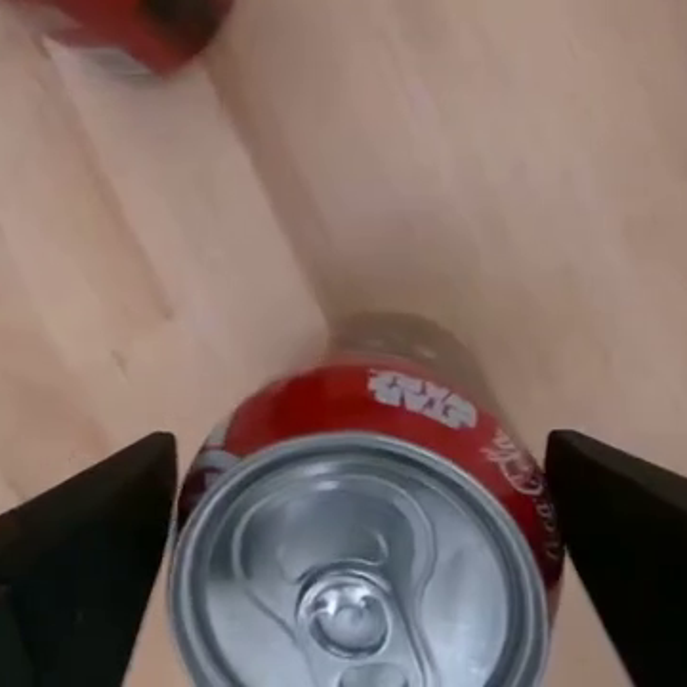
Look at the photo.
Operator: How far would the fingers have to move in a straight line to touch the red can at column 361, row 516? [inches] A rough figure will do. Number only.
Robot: 1
